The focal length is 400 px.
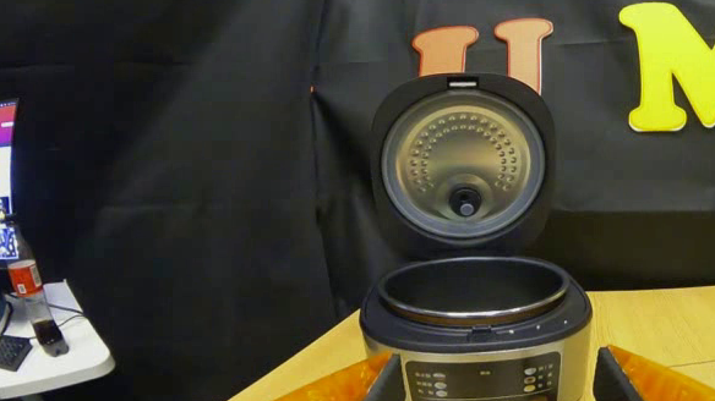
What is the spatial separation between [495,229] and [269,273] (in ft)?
1.984

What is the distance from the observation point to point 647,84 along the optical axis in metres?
0.504

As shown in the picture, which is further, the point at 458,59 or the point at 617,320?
the point at 458,59

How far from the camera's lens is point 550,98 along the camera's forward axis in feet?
2.052

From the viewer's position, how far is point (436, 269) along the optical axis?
41.6cm

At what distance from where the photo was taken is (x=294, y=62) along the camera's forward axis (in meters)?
0.911

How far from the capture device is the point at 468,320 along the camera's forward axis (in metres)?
0.264

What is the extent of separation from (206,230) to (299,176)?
0.265 meters

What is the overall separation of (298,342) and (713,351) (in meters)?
0.858

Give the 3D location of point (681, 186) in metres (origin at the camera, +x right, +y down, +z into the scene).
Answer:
(0.538, -0.026, 0.486)

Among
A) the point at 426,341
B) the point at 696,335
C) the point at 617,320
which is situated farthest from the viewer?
the point at 617,320

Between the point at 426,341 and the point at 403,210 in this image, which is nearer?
the point at 426,341

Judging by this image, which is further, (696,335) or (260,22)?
(260,22)

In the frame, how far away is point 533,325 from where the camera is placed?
0.248 m

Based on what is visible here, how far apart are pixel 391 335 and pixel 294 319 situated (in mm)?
687

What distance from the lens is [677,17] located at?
0.440 metres

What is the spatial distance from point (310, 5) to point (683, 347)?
1.144 metres

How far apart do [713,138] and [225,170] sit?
97.4 cm

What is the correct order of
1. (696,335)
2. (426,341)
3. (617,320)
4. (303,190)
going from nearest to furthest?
(426,341) → (696,335) → (617,320) → (303,190)

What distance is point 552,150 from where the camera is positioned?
37.6 centimetres

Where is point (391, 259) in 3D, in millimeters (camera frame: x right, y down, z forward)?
(73, 153, 881)

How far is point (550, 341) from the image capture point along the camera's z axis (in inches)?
9.03

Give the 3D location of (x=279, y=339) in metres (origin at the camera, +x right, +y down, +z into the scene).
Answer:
(-0.213, 0.369, 0.881)
